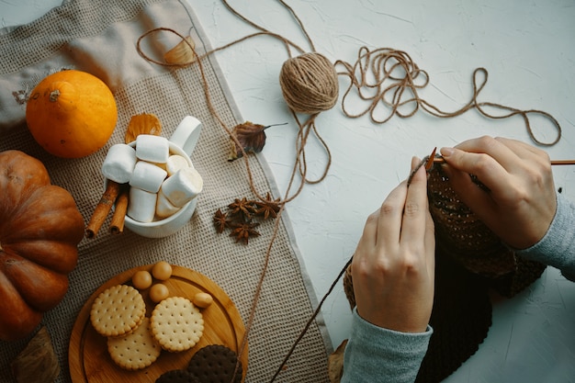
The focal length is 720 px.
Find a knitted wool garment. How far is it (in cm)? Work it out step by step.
Pixel: (475, 240)
Edge pixels: (427, 182), (522, 289)
Apparent span = √((522 - 427)² + (289 - 182)²) = 143 px
True span ≈ 13.8 cm
Distance = focal length · true span / apparent span = 720 · 13.8 / 143 = 69.5 cm
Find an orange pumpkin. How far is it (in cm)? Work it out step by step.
Pixel: (72, 114)
Edge pixels: (26, 109), (117, 118)
Apparent span = √((117 - 26)² + (118 - 109)²) = 91 px
True span ≈ 9.1 cm
Distance = focal length · true span / apparent span = 720 · 9.1 / 91 = 72.0 cm
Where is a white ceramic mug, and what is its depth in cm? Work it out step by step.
Pixel: (186, 211)
Edge pixels: (156, 237), (193, 117)
Apparent span = √((193 - 156)² + (237 - 117)²) = 126 px
True span ≈ 12.5 cm
Distance = focal length · true span / apparent span = 720 · 12.5 / 126 = 71.4 cm
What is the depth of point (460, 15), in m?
0.838
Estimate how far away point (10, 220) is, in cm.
68.5
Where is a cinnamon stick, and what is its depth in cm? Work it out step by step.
Pixel: (102, 208)
Edge pixels: (88, 237), (116, 182)
Apparent span = √((116 - 88)² + (237 - 182)²) = 62 px
True span ≈ 5.7 cm
Distance = focal length · true span / apparent span = 720 · 5.7 / 62 = 66.2 cm
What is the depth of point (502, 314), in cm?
77.1
